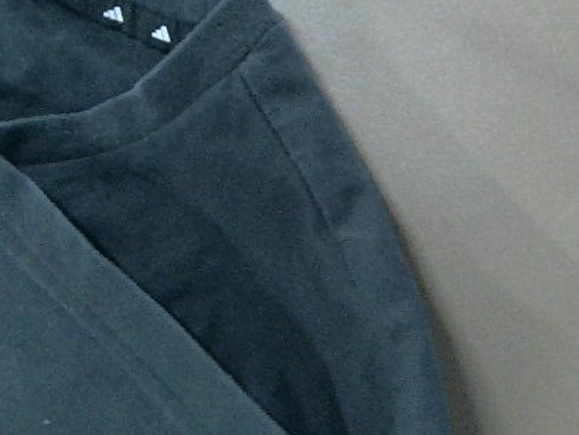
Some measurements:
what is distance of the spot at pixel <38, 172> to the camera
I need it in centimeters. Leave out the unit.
20.7
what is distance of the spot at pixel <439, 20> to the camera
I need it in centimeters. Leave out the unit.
18.3
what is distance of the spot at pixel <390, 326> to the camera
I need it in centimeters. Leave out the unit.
17.8
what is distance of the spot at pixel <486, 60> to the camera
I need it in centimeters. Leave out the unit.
18.0
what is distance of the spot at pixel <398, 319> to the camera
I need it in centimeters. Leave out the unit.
17.8
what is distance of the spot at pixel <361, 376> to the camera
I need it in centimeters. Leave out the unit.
18.1
